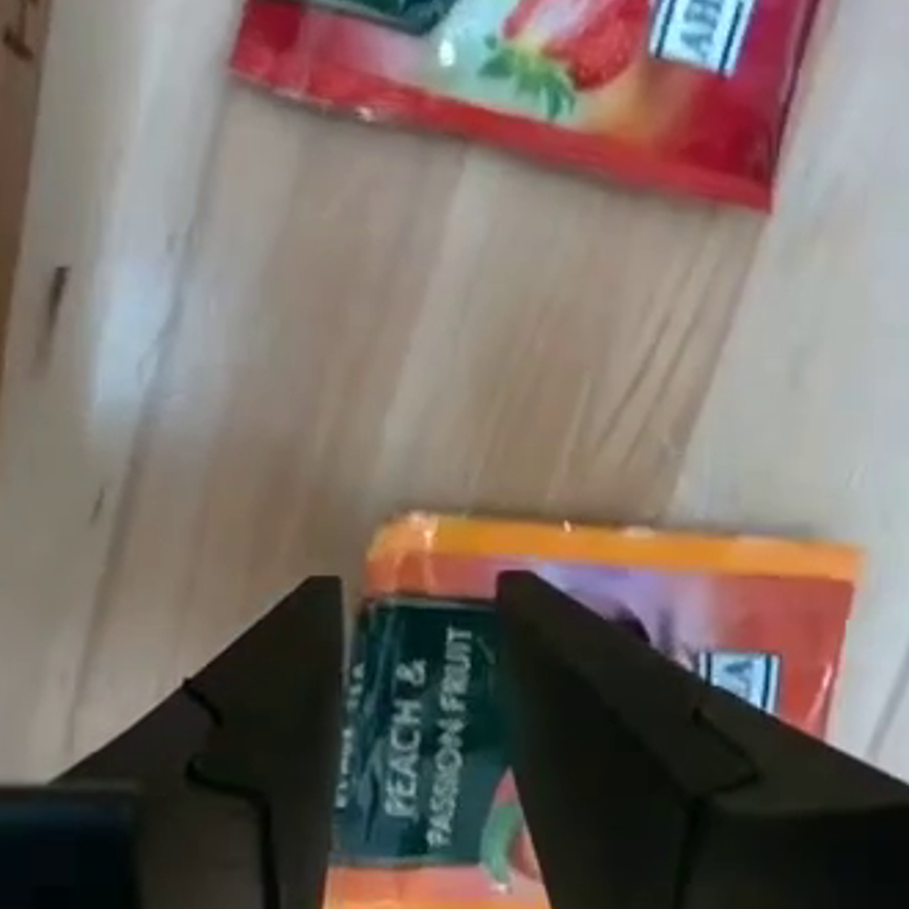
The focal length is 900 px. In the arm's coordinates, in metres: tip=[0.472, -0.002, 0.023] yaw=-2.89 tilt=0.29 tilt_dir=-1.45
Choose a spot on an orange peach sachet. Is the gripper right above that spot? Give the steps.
Orange peach sachet: at (428, 736)
Where the gripper would land: (410, 587)
Error right in the picture: about 0.003 m
Error up in the picture: about -0.024 m
Picture right, in the arm's axes = (cos(yaw), sin(yaw)) = (cos(-2.89), sin(-2.89)) = (-0.969, -0.249)
Picture up, in the arm's axes = (-sin(yaw), cos(yaw)) = (0.249, -0.969)
Move = error right * picture right + error up * picture up = 0.003 * (-0.969, -0.249) + (-0.024) * (0.249, -0.969) = (-0.009, 0.023) m
New position = tip + move = (0.472, -0.002) + (-0.009, 0.023) = (0.463, 0.021) m
Distance to move = sqrt((-0.009)^2 + 0.023^2) = 0.025 m
Lined up (within 0.02 m)? 0.025 >= 0.02, so no
